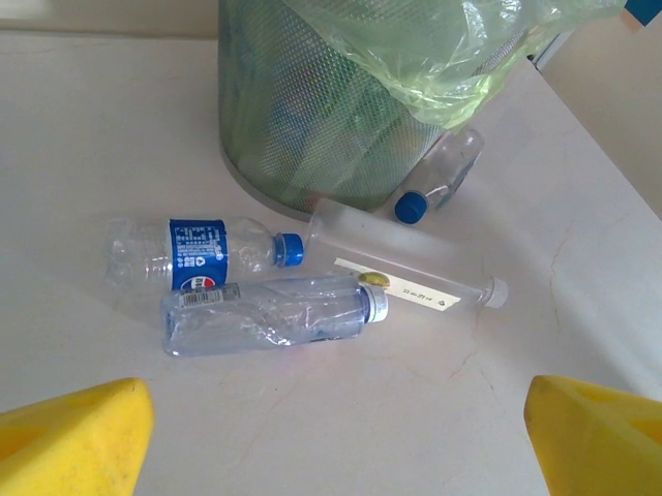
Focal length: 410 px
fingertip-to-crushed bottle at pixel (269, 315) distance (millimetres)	222
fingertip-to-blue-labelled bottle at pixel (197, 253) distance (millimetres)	241
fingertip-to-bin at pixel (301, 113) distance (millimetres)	250
